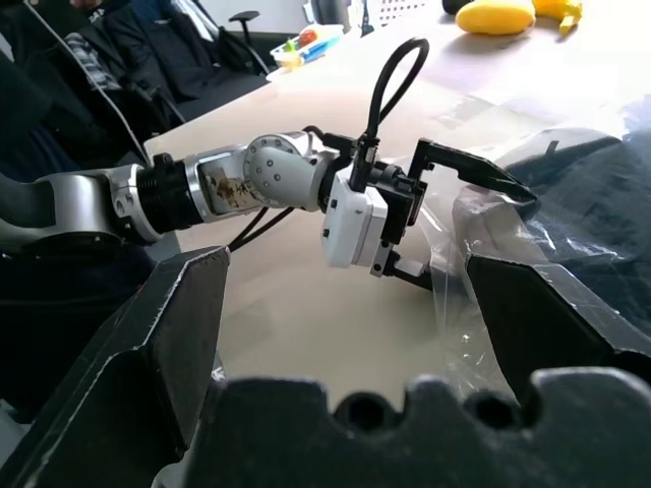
Prompt: Check which of the spot at (489, 64) and the spot at (67, 205) is farther from the camera.
Response: The spot at (489, 64)

Prompt: Along the viewing direction, how far away is the spot at (583, 218)?
Response: Roughly 9.6 inches

Prompt: For this image, determine the depth of the spot at (375, 209).
Response: Roughly 8.6 inches

